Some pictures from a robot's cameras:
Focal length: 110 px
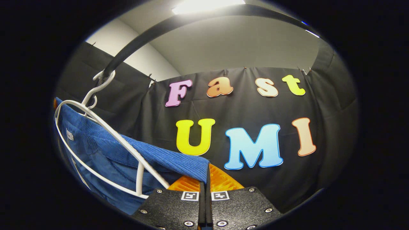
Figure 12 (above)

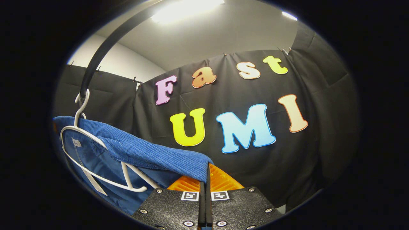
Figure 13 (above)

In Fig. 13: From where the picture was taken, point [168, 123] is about 82.1 cm away.
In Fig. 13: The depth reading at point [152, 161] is 10.1 cm.
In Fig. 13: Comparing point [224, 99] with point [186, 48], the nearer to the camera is point [224, 99].
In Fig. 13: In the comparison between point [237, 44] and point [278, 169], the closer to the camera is point [278, 169].
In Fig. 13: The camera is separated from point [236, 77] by 73.6 cm.
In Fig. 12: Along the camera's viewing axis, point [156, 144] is 74.5 cm out.
